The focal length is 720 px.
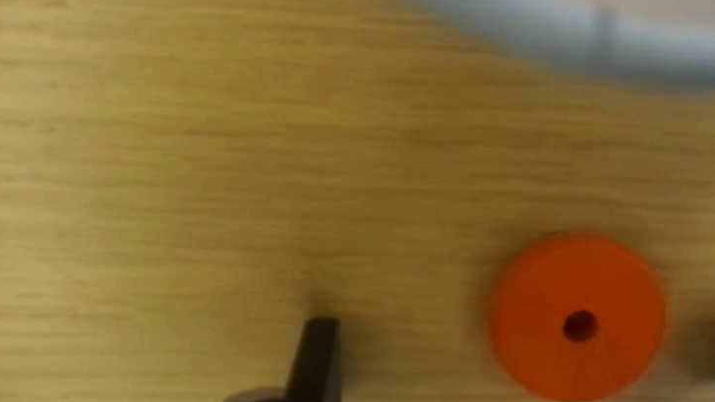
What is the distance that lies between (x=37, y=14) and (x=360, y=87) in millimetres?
63

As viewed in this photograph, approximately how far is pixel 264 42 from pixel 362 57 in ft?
0.063

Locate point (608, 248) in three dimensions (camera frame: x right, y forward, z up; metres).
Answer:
(0.050, 0.141, -0.009)

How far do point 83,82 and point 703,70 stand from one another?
4.85 inches

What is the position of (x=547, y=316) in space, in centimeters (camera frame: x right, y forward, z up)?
(3.8, 14.3, -2.3)

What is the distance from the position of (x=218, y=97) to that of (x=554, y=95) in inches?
2.64

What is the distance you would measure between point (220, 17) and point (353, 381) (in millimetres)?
81

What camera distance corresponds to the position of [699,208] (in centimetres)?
14.9

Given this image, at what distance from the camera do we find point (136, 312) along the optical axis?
0.156 metres

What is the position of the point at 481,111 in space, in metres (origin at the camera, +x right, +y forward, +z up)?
(0.025, 0.146, 0.018)

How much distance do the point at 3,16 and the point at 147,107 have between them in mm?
31

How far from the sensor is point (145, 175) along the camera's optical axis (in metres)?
0.150

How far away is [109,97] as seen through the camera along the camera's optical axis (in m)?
0.147

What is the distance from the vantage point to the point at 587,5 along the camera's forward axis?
0.140 meters

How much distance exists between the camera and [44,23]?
0.474 ft

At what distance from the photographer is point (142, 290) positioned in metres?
0.155

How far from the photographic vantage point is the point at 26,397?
161mm

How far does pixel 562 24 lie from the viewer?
0.464ft
